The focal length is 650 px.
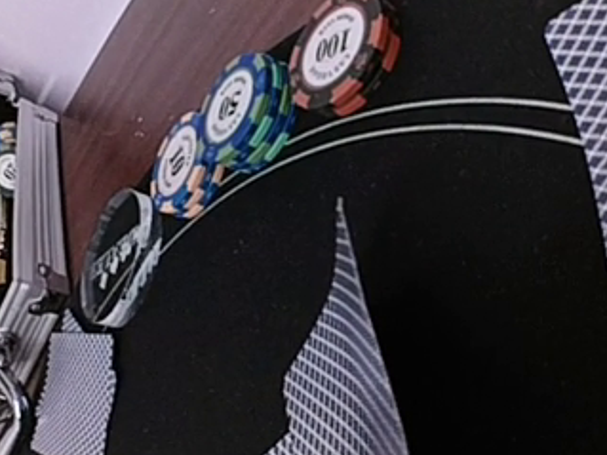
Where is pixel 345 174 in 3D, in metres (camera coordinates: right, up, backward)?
(0.011, 0.015, -0.177)

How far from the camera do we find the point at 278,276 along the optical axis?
0.19m

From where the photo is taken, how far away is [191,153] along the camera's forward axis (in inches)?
9.15

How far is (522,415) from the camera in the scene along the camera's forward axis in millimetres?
115

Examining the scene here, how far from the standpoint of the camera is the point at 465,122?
0.15 metres

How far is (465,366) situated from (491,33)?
7.9 cm

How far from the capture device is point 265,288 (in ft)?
0.62

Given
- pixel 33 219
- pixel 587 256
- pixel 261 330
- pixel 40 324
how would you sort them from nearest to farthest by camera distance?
pixel 587 256
pixel 261 330
pixel 40 324
pixel 33 219

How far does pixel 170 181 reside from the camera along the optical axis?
0.786 feet

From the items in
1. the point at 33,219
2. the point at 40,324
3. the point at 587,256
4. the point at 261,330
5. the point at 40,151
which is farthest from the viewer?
the point at 40,151

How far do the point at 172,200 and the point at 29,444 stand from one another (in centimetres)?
18.6

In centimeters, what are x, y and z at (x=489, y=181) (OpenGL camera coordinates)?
(4.1, 1.0, -13.7)

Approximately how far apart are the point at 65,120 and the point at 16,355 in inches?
7.45

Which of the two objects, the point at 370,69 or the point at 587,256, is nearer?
the point at 587,256

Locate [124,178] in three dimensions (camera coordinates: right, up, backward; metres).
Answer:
(-0.090, 0.024, -0.315)

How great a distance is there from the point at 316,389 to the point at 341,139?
70 millimetres

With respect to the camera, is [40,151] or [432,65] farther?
[40,151]

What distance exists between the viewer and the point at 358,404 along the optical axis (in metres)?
0.14

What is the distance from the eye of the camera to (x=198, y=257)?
22.6 cm

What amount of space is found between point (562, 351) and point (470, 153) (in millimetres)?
52

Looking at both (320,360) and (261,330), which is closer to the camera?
(320,360)

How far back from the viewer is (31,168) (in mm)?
392

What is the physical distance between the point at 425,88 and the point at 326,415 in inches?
3.36
